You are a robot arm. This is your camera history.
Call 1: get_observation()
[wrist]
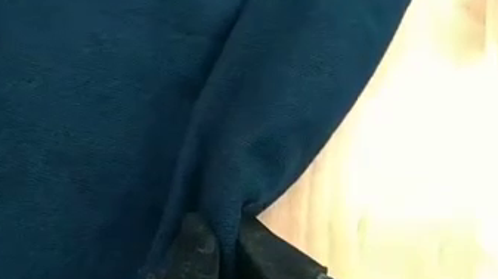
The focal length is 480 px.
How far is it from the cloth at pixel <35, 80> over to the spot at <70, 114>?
1.1 cm
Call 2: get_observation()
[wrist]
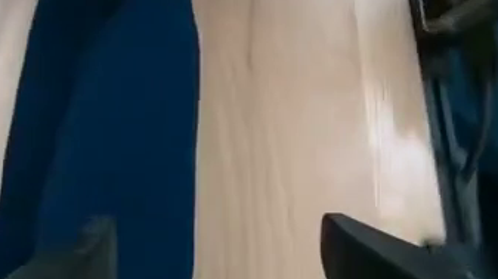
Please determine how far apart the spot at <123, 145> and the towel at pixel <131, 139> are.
0.5 cm
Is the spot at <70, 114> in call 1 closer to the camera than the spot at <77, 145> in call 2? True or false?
true
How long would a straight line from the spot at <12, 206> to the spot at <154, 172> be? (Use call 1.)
3.3 cm
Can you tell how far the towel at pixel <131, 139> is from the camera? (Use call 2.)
18.8 cm
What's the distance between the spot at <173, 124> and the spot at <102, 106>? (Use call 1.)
1.8 cm
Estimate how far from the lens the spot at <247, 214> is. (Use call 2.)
20.8 cm
